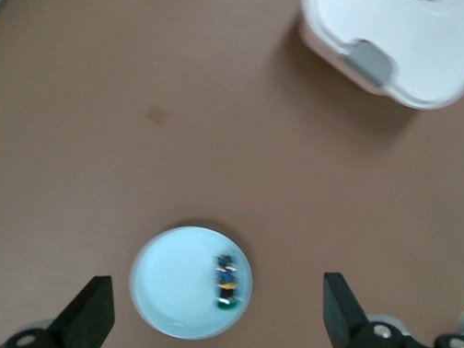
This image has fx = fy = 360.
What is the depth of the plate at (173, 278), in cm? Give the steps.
True size: about 19.3 cm
Edges: (130, 283), (251, 283)
Size in the image = 251 - 130 = 121 px
Distance from the camera = focal length * true size / size in the image = 360 * 19.3 / 121 = 57.4 cm
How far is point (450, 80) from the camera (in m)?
0.440
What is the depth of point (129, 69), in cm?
55.2
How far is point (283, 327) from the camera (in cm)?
60.2
